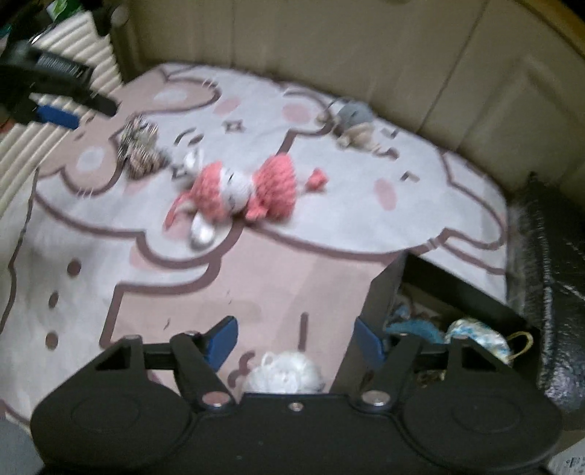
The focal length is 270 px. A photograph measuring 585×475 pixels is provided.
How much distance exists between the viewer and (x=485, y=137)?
0.35 meters

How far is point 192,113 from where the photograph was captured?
0.36 m

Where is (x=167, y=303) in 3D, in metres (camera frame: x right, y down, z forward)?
(-0.127, 0.048, 0.240)

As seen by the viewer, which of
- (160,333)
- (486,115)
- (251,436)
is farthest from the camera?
(486,115)

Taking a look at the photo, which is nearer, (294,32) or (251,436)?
(251,436)

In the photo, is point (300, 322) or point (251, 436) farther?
point (300, 322)

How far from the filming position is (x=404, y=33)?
253mm

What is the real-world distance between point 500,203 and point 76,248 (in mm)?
599

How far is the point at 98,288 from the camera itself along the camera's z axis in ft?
0.72

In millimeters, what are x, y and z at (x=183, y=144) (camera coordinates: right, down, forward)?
(-160, -153, 333)

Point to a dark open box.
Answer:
(457, 329)

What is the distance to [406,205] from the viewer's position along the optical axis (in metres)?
0.33

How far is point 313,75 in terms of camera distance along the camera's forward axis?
14.04 inches

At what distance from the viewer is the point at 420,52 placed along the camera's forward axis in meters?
0.27

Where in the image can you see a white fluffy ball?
(283, 373)

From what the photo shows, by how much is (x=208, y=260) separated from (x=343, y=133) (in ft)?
0.85

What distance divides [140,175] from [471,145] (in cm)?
51.2

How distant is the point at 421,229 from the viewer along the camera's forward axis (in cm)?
31.2

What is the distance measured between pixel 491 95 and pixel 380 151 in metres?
0.21
